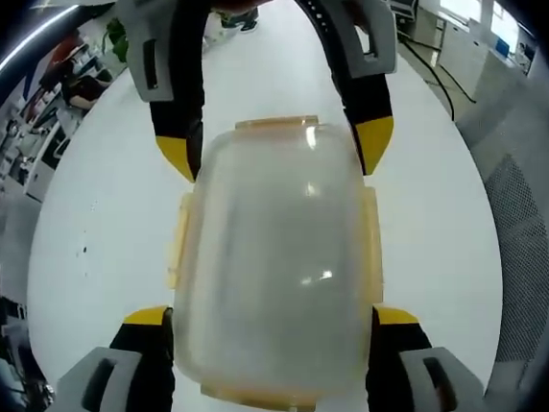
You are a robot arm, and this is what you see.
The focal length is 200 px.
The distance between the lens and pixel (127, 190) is 25.2 cm.
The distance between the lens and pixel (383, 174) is 18.4 cm.
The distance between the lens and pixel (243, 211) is 15.1 cm.
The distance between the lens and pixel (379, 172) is 18.6 cm.
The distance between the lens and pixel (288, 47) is 35.0 cm.
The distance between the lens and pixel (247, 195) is 15.5 cm.
